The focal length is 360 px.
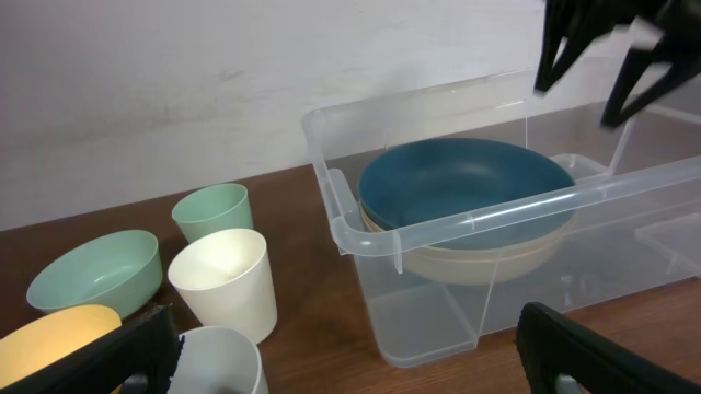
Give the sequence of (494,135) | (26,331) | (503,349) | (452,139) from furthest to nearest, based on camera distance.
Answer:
(494,135) → (452,139) → (26,331) → (503,349)

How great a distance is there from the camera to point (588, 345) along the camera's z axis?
0.227 ft

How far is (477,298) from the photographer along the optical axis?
0.242 meters

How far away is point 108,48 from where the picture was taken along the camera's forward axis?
49.2 centimetres

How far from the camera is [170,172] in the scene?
58.8 centimetres

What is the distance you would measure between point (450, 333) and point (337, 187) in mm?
135

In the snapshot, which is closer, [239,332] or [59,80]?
[239,332]

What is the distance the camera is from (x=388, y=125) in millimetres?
430

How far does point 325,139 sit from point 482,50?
1.178 feet

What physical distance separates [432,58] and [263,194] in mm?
354

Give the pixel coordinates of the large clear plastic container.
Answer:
[471, 220]

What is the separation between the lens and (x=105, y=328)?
29.6 cm

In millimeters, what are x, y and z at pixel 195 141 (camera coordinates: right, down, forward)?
(-252, -91, 573)

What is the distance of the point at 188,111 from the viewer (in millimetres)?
549

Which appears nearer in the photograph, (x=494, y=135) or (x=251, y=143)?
(x=494, y=135)

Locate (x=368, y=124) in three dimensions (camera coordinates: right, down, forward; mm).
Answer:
(21, -88, 424)

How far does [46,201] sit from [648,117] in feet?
2.803

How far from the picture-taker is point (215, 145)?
582 mm
